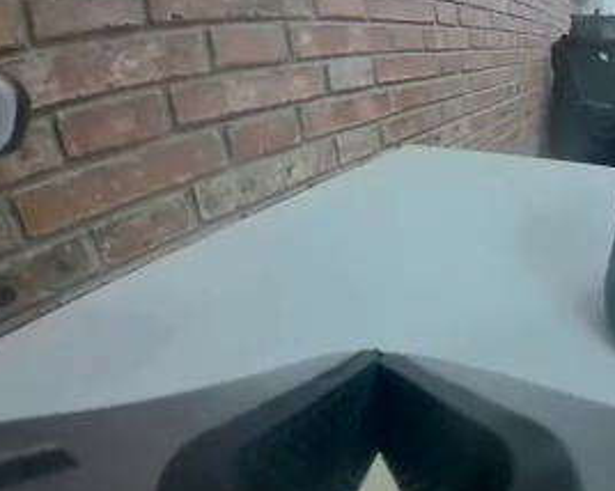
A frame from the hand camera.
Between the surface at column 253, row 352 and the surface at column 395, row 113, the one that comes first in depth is the surface at column 253, row 352.
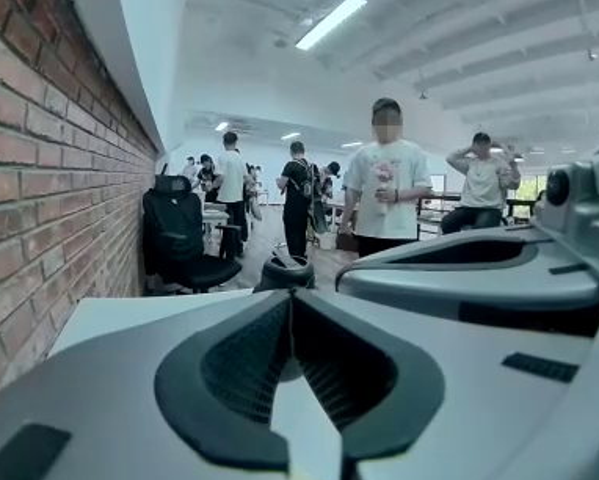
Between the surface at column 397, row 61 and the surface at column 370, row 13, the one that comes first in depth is the surface at column 370, row 13.
